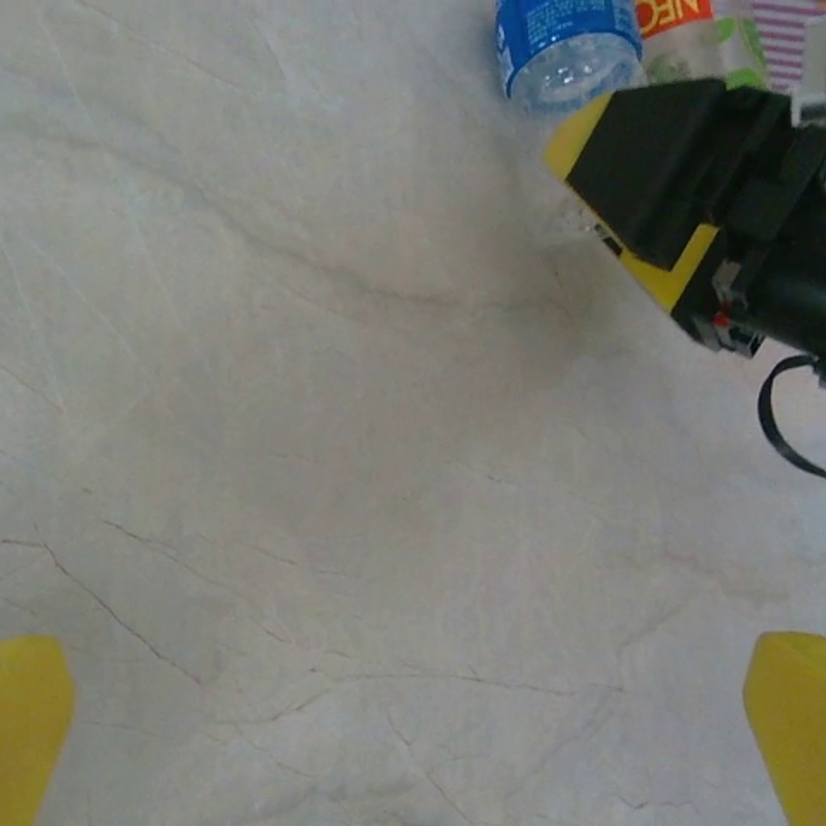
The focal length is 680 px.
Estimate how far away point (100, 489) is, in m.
0.186
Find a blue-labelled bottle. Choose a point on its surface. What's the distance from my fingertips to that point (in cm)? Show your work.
Where the fingertips would meet: pixel (407, 670), depth ~ 9.3 cm
Blue-labelled bottle: pixel (563, 49), depth ~ 29.8 cm
Ahead = object depth - fingertip depth = 29.8 - 9.3 = 20.5 cm
Right of the fingertips ~ 7.1 cm
Down from the fingertips ~ -19.8 cm
Straight-line distance = sqrt(ahead**2 + right**2 + down**2) = sqrt(20.5**2 + 7.1**2 + (-19.8)**2) = 29.4 cm
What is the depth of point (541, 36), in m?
0.296
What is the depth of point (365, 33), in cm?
28.0
